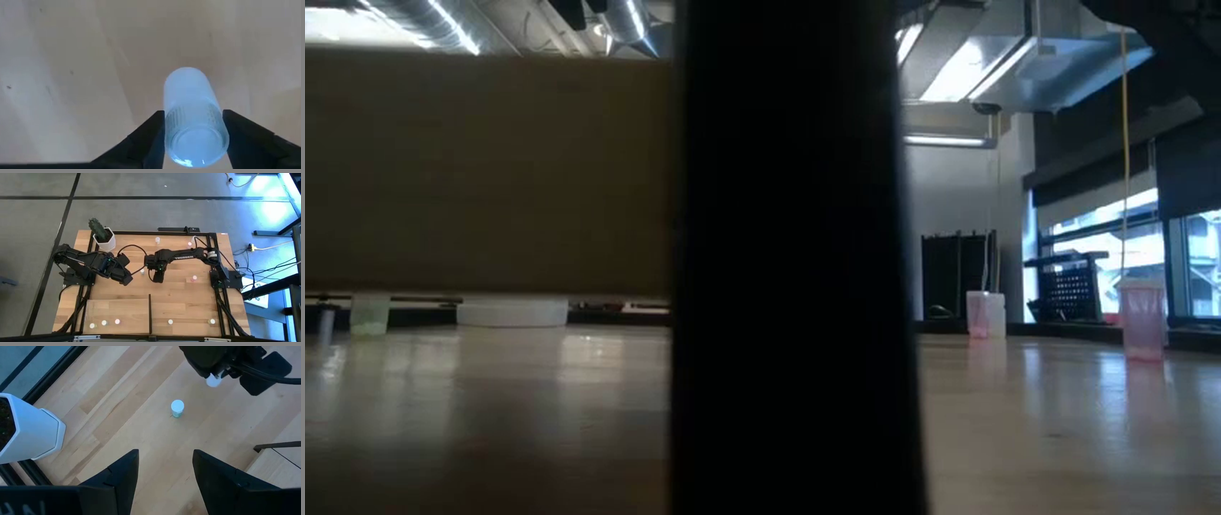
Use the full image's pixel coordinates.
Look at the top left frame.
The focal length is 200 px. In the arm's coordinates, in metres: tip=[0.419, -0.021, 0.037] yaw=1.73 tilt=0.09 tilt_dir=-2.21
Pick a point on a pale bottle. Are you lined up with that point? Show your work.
Pale bottle: pixel (191, 124)
Spot straight below the gripper: (194, 120)
Offset right in the picture ≈ -0.002 m
Offset up in the picture ≈ 0.006 m (measured parallel to the ground, though from here the point appears below the landing spot)
Picture right, in the arm's axes = (cos(yaw), sin(yaw)) = (cos(1.73), sin(1.73)) = (-0.159, 0.987)
Picture up, in the arm's axes = (-sin(yaw), cos(yaw)) = (-0.987, -0.159)
Move = offset right × picture right + offset up × picture up = -0.002 × (-0.159, 0.987) + 0.006 × (-0.987, -0.159) = (-0.006, -0.003) m
Goal = tip + move = (0.419, -0.021) + (-0.006, -0.003) = (0.413, -0.024) m
Distance to move = √((-0.006)² + (-0.003)²) = 0.007 m
Lined up (within 0.02 m)? 0.007 < 0.02, so yes
